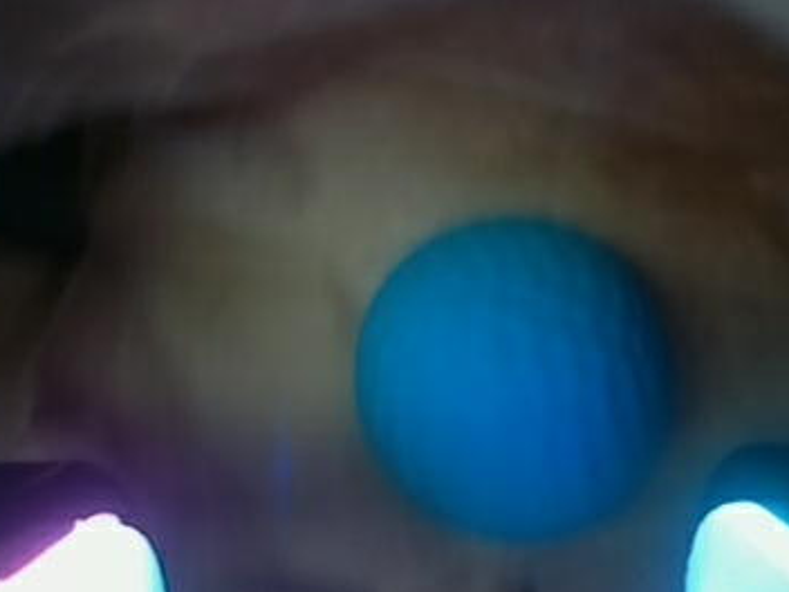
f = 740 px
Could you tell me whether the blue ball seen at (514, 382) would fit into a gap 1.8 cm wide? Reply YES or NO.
NO
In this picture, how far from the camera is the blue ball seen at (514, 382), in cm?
8.7 cm
